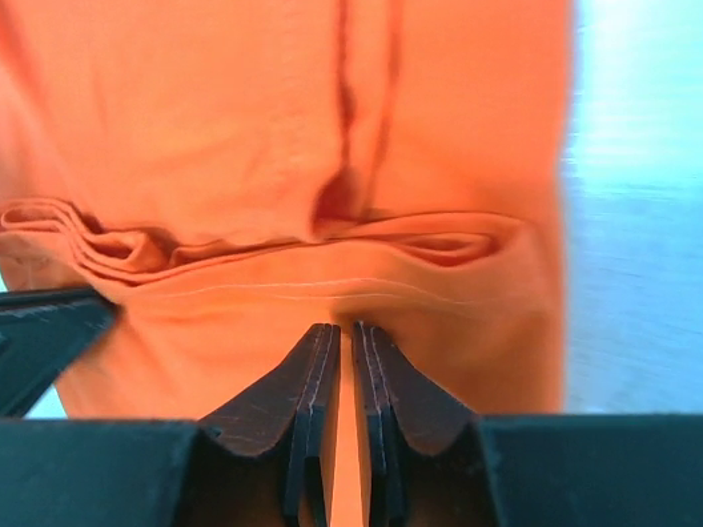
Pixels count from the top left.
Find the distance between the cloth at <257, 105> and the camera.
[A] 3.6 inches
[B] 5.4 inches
[B]
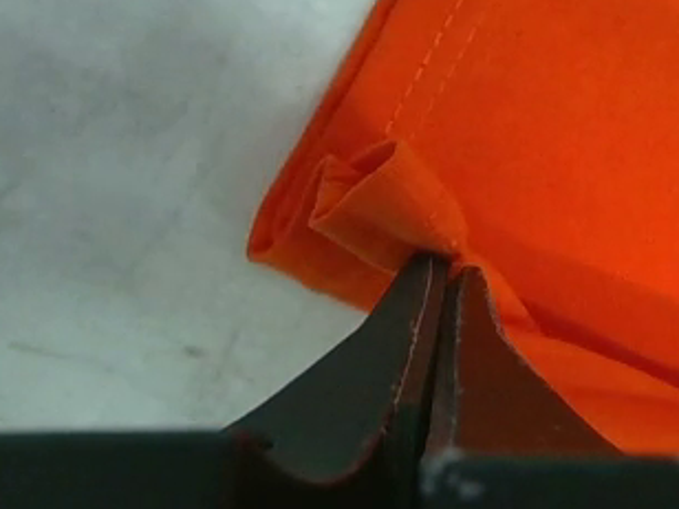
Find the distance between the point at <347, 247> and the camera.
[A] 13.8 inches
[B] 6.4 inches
[B]
